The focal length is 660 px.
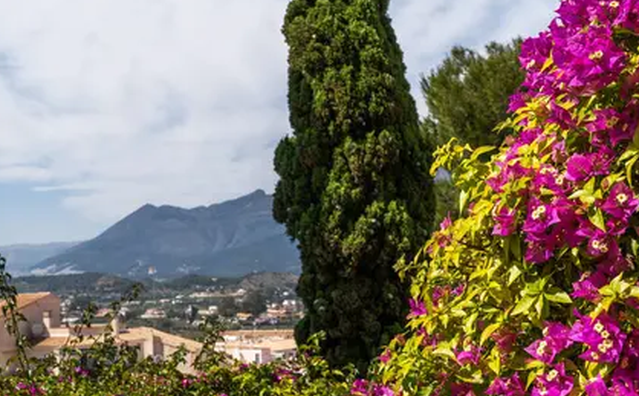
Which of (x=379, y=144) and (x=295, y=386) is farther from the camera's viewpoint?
(x=379, y=144)

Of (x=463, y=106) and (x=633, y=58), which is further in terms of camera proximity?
(x=463, y=106)

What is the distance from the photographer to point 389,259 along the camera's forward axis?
556 cm

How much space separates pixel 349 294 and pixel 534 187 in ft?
13.3

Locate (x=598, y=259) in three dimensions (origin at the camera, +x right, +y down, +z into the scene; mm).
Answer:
(614, 136, 1495)

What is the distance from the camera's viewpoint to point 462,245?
5.95 ft

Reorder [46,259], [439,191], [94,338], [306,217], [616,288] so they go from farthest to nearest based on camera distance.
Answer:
[46,259], [439,191], [306,217], [94,338], [616,288]

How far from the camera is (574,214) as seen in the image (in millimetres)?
1464

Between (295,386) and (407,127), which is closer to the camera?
(295,386)

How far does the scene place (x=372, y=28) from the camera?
19.1ft

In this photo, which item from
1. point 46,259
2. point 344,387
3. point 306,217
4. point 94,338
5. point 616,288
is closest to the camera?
point 616,288

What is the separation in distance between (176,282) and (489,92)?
11.8m

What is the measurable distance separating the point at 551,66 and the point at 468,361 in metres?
0.78

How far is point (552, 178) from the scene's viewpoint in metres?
1.52

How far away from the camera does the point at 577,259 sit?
4.89 feet

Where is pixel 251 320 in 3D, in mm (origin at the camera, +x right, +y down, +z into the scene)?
(-1042, 1871, 9952)

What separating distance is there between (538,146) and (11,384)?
355 cm

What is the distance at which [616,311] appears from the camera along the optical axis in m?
1.41

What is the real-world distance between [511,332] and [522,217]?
274 millimetres

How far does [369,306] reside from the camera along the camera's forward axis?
5552 millimetres

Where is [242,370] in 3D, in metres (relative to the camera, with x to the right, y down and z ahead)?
(-0.56, 1.26, 4.72)

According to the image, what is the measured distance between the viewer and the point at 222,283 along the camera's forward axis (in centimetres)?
1953

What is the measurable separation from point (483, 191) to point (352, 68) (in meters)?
4.18
